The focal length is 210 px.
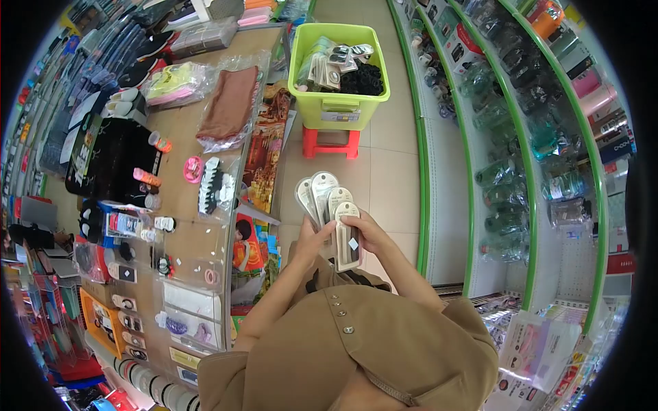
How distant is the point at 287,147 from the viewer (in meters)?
1.413

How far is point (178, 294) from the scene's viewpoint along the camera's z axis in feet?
1.908

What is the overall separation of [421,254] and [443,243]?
6.44 inches

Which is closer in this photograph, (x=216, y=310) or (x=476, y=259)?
(x=216, y=310)

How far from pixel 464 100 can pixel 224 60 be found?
130.1 cm

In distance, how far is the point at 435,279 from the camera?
1.134 metres

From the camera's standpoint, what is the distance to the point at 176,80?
59.9 cm

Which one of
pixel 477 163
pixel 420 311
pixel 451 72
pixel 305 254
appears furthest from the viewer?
pixel 451 72

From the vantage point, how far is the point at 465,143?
91.0 centimetres

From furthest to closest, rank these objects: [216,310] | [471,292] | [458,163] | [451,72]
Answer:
[458,163]
[451,72]
[471,292]
[216,310]

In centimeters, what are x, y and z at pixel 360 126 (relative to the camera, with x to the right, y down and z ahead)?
(19.2, -37.6, 93.8)

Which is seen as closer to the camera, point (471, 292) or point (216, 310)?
point (216, 310)

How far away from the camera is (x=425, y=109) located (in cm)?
133.1

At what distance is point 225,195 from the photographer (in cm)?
64.1

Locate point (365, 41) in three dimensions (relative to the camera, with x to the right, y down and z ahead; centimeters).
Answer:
(24.9, -90.2, 86.9)

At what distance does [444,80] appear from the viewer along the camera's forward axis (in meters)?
1.246

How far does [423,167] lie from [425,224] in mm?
401

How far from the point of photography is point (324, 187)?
438 mm

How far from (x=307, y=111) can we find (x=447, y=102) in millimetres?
1162

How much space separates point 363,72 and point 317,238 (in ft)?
2.137

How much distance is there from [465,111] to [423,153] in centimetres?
46.1

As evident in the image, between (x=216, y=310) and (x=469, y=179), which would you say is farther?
(x=469, y=179)

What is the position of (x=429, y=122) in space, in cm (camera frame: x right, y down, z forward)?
(80.9, -62.2, 131.4)
